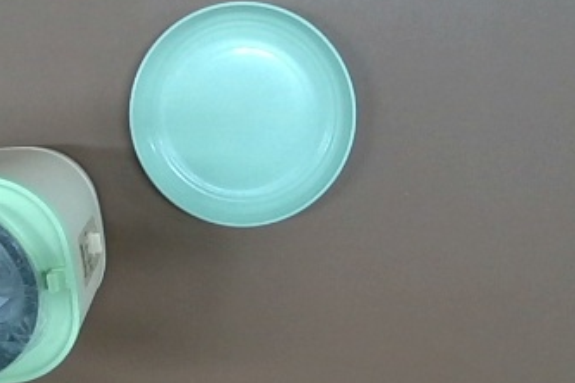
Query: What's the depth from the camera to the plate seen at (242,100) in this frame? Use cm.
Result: 60.0
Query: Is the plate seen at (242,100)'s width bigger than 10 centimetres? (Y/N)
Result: Y.
